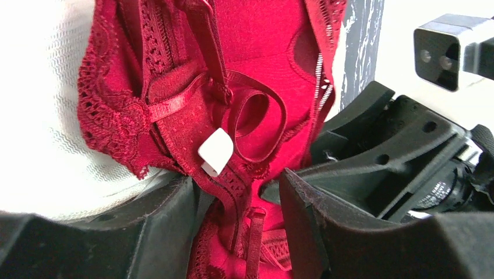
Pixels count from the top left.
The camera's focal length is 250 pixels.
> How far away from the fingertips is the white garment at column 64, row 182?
3 in
